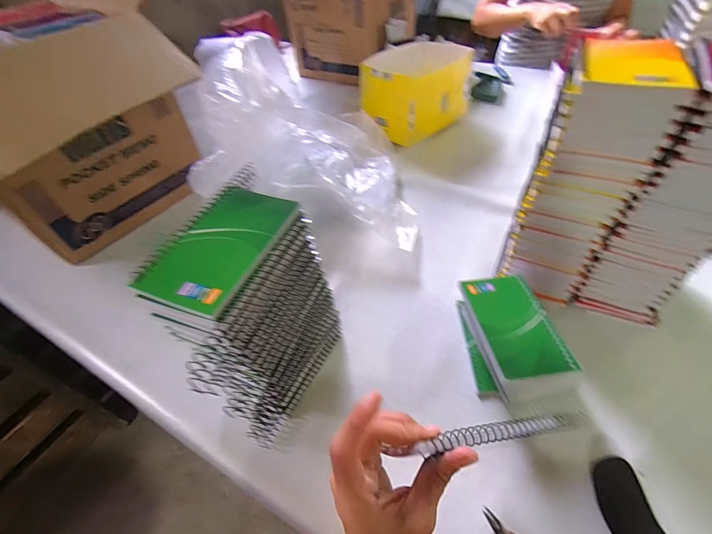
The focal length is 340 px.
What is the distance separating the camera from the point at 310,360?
1.312ft

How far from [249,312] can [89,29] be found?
666 mm

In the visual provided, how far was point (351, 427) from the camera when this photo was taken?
0.195 m

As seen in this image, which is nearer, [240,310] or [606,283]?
[240,310]

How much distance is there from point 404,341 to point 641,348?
0.989ft

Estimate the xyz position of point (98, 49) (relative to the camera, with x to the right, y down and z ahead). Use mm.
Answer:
(-464, -392, 605)

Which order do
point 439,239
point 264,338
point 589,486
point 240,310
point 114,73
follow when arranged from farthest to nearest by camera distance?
point 114,73 > point 439,239 > point 589,486 > point 264,338 > point 240,310

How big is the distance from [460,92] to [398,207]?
392mm

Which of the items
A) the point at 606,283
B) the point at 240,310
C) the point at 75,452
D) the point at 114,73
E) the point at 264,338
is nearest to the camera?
the point at 240,310

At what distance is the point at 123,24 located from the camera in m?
0.634

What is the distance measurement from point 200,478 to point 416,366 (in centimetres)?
92.9

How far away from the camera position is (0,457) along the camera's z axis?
3.098 feet

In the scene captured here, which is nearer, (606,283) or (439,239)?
(606,283)

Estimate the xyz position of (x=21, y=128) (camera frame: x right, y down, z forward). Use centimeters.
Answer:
(-48.0, -19.9, 48.2)

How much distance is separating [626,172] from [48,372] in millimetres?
1610

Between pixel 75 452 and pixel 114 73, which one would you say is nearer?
pixel 114 73

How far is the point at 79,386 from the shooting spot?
49.49 inches

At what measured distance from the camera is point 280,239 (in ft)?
0.937

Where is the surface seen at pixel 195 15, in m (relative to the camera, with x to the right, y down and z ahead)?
(-0.591, -0.925, 1.236)

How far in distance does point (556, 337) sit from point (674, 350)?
0.644ft

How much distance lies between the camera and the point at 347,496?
0.200 metres

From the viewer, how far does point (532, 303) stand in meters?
0.388

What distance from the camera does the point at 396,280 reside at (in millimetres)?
516
